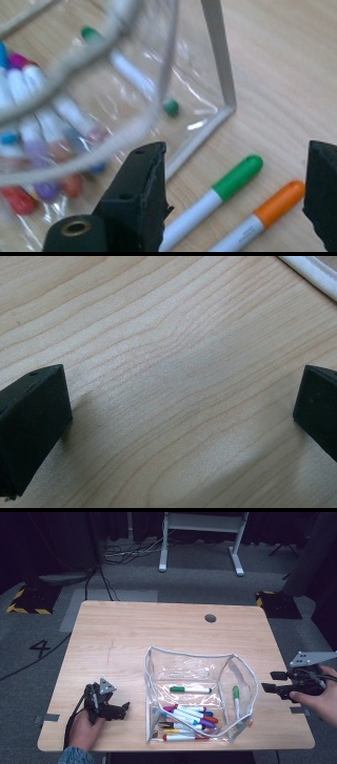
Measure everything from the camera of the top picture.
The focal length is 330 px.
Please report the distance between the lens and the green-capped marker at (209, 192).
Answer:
Around 25.4 centimeters.
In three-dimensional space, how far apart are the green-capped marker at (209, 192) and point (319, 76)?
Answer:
Roughly 15.6 centimeters.
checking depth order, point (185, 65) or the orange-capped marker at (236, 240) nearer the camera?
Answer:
Should be the orange-capped marker at (236, 240).
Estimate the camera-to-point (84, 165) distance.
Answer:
Depth: 28.5 centimeters.
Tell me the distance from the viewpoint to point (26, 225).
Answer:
That's 27.7 centimeters.
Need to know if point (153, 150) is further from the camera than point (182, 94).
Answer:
no
